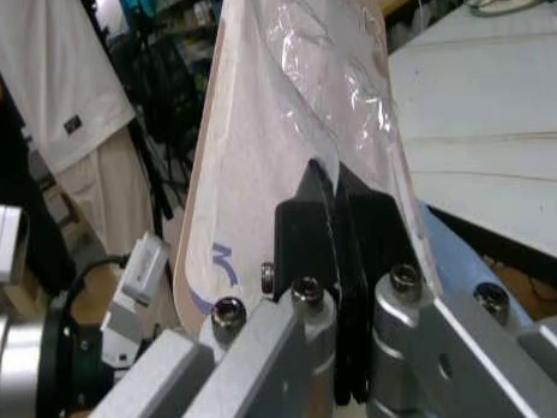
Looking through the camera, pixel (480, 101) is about 621 mm away.
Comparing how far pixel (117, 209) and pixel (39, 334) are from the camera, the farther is pixel (117, 209).
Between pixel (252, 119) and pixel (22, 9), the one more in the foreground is pixel (252, 119).
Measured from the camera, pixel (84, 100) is 1215 mm away.
